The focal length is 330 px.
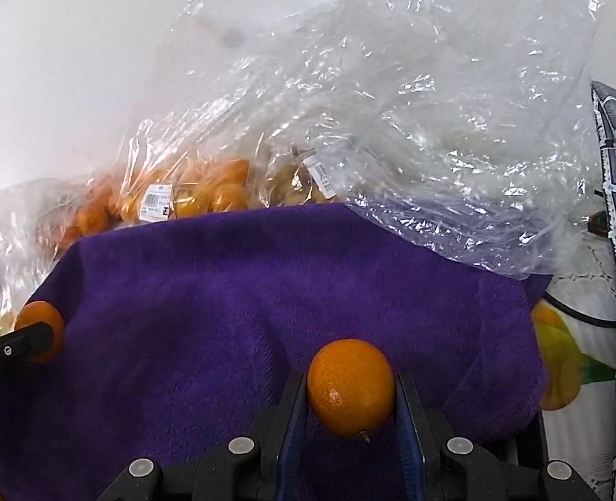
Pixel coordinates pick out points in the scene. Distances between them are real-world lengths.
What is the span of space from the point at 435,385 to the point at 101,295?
0.252 meters

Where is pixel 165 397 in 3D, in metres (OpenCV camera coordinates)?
(-0.077, 0.072, 0.150)

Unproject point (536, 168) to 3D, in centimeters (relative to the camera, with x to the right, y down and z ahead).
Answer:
(12.0, -4.9, 14.6)

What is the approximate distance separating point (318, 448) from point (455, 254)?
0.342 feet

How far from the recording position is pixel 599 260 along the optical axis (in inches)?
6.11

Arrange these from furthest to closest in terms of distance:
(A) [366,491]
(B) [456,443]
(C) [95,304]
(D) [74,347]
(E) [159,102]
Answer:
(E) [159,102] → (C) [95,304] → (D) [74,347] → (A) [366,491] → (B) [456,443]

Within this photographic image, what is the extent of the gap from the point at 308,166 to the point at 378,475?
19.1 centimetres

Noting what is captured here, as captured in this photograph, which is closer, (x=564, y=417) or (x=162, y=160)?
(x=564, y=417)

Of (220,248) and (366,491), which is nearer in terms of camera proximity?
(366,491)

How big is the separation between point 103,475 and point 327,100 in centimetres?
27.2

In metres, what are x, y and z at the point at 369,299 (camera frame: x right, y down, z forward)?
(0.032, 0.026, 0.171)

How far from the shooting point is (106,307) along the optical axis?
223 millimetres

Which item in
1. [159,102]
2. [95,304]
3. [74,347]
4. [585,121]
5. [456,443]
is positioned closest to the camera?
[456,443]

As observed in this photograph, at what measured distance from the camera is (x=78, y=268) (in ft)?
0.809

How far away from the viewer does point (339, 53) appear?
8.42 inches

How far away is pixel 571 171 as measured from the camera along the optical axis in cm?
13.3

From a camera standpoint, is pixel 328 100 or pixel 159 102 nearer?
pixel 328 100

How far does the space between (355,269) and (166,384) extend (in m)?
0.123

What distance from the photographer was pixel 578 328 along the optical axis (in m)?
0.131

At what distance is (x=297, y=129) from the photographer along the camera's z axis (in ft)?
0.801

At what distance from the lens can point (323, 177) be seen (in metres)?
0.219

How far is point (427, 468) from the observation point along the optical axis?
5.9 centimetres

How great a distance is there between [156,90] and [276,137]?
0.155 metres
